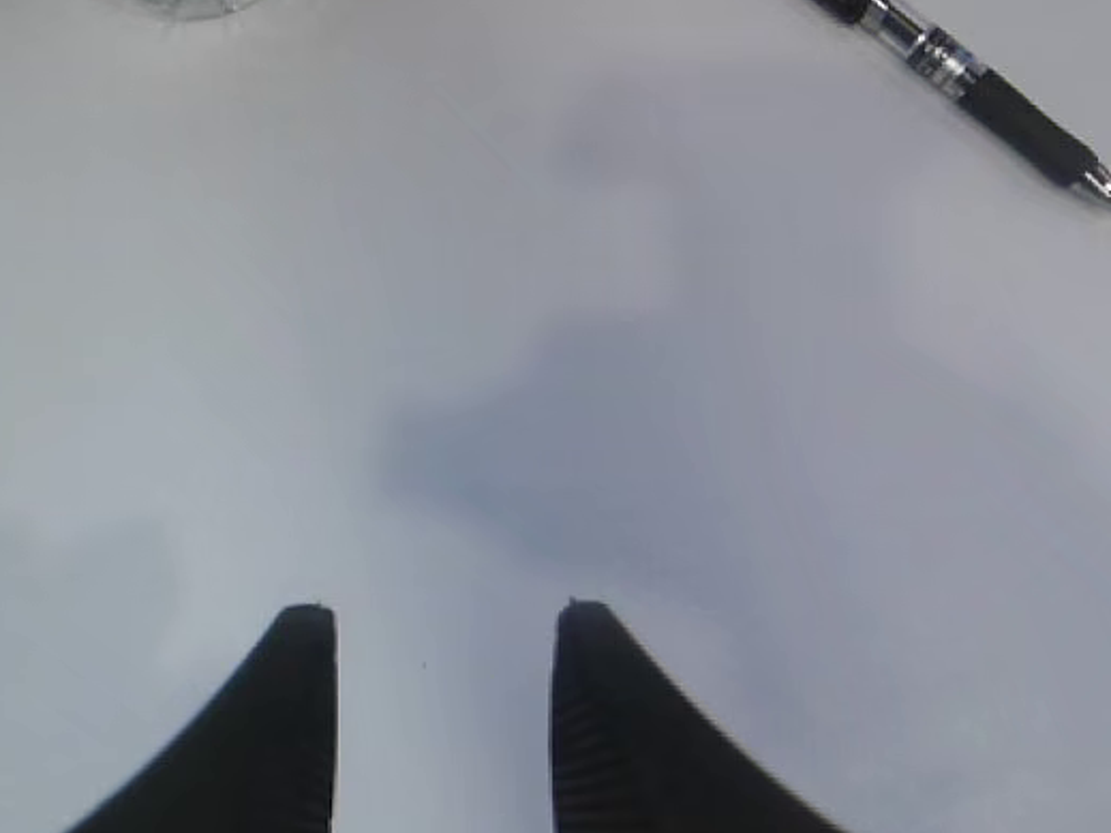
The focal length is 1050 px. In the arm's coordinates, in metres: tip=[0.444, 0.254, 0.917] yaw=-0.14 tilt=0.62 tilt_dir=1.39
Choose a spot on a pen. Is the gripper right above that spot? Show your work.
Pen: pixel (930, 54)
Going straight down, the gripper lands at: (422, 679)
Offset right in the picture ≈ 0.139 m
Offset up in the picture ≈ 0.168 m
Picture right, in the arm's axes = (cos(yaw), sin(yaw)) = (cos(-0.14), sin(-0.14)) = (0.990, -0.140)
Picture up, in the arm's axes = (-sin(yaw), cos(yaw)) = (0.140, 0.990)
Move = offset right × picture right + offset up × picture up = 0.139 × (0.990, -0.140) + 0.168 × (0.140, 0.990) = (0.161, 0.147) m
Target = tip + move = (0.444, 0.254) + (0.161, 0.147) = (0.605, 0.401) m
Distance to move = √(0.161² + 0.147²) = 0.218 m
Lined up (within 0.02 m)? 0.218 ≥ 0.02, so no
